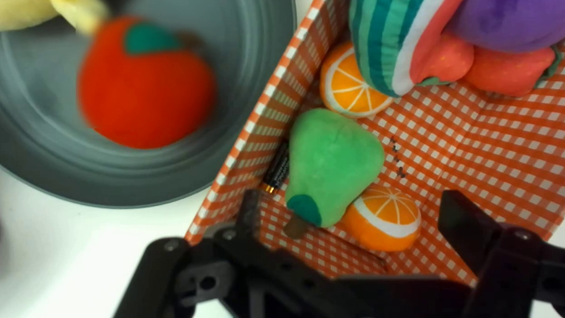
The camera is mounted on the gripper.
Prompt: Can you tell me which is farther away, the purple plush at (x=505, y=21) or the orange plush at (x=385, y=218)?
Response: orange plush

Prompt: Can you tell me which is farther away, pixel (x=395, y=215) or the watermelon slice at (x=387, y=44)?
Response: pixel (x=395, y=215)

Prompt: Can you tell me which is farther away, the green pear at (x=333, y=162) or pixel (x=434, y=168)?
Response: pixel (x=434, y=168)

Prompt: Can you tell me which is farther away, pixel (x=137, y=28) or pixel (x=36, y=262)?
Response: pixel (x=36, y=262)

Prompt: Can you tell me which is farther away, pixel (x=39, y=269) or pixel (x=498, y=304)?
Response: pixel (x=39, y=269)

